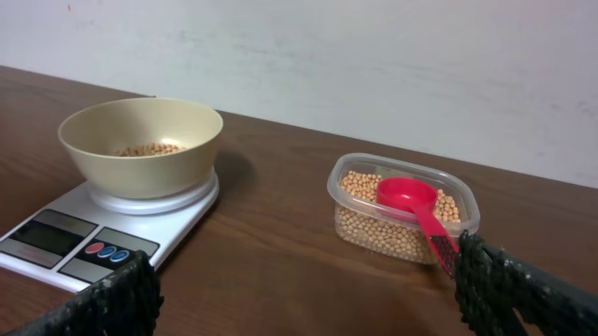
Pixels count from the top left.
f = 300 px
Prompt: Compute the depth of the spot at <579, 136> in camera coordinates. Report lengths in centimetres. Use a full sentence.
Response: Along the camera's viewing axis, the spot at <579, 136> is 51.8 centimeters out.

Prompt: Distance of the spot at <49, 149> relative to the spot at <168, 250>? Report lengths in centimetres. Use a full sentence.
Response: The actual distance between the spot at <168, 250> and the spot at <49, 149> is close to 31.2 centimeters.

Prompt: Tell me the distance from the viewpoint to the spot at <448, 249>. Report lengths in centimetres. Use a full sentence.
Response: In this image, the depth of the spot at <448, 249> is roughly 24.8 centimeters.

Prompt: Which one is closer to the lens, the spot at <168, 250> or the spot at <114, 108>, in this image? Use a full sentence.
Response: Checking the spot at <168, 250> against the spot at <114, 108>, the one with less depth is the spot at <168, 250>.

Prompt: I want the depth gap: how far behind the spot at <227, 282> is the spot at <136, 86>? Report lengths in centimetres. Use a full sentence.
Response: Relative to the spot at <227, 282>, the spot at <136, 86> is further back by 40.3 centimeters.

Prompt: Can you tell how far the spot at <49, 149> is from the camera? Report lengths in centimetres. Use a full sentence.
Response: Measured from the camera, the spot at <49, 149> is 45.2 centimeters away.

Prompt: Can you measure the spot at <579, 136> to the spot at <114, 108>? Report lengths in centimetres. Use a full sentence.
Response: The distance of the spot at <579, 136> from the spot at <114, 108> is about 73.2 centimeters.

